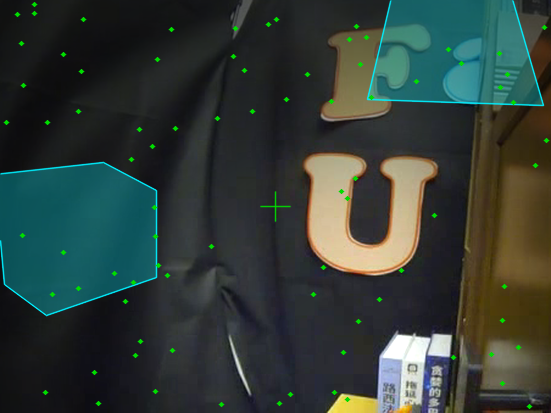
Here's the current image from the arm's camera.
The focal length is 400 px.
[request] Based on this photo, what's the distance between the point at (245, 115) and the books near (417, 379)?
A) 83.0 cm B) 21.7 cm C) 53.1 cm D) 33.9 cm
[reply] A) 83.0 cm
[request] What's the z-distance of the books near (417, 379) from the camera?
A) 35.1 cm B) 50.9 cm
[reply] B) 50.9 cm
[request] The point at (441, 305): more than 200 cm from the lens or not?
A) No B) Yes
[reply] A) No
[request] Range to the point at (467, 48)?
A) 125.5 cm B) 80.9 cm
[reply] B) 80.9 cm
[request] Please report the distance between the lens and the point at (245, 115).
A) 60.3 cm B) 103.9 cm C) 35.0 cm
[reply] B) 103.9 cm
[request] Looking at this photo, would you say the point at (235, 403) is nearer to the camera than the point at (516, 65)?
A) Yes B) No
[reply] B) No
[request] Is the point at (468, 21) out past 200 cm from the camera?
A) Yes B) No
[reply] B) No
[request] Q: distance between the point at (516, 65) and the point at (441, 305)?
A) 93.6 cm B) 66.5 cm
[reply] B) 66.5 cm
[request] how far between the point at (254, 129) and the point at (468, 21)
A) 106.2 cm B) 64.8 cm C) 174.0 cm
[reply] B) 64.8 cm
